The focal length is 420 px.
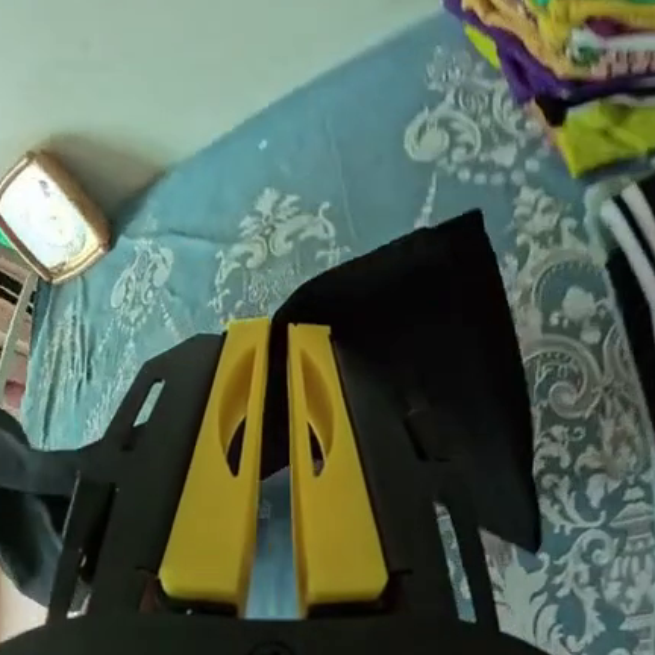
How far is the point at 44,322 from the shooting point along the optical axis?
1079 mm

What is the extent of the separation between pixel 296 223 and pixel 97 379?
525 millimetres

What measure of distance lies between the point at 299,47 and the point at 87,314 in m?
0.764

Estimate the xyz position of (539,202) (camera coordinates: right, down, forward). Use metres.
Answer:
(0.226, -0.131, 0.415)

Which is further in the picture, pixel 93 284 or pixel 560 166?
pixel 93 284

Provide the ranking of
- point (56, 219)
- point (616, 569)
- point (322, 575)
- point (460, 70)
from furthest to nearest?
1. point (56, 219)
2. point (460, 70)
3. point (616, 569)
4. point (322, 575)

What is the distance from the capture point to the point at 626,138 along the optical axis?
1.128ft

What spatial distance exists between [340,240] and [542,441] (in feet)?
1.146

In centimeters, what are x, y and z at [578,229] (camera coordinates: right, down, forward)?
(24.9, -9.6, 37.9)

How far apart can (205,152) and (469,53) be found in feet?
1.905

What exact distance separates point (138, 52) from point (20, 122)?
1.253 ft

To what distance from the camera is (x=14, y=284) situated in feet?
3.670

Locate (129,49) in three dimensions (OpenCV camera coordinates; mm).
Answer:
(-370, -550, 671)

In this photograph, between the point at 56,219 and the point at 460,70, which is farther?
the point at 56,219

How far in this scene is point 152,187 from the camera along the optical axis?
966 mm

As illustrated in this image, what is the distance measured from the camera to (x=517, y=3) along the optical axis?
1.122ft

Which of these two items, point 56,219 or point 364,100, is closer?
point 364,100

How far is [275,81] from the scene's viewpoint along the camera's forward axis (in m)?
0.759

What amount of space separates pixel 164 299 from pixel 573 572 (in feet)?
2.383

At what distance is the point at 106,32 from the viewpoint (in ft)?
2.074

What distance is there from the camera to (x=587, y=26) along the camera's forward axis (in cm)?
27.3

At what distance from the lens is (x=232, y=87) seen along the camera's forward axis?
767mm

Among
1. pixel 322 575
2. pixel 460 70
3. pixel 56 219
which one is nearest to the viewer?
pixel 322 575
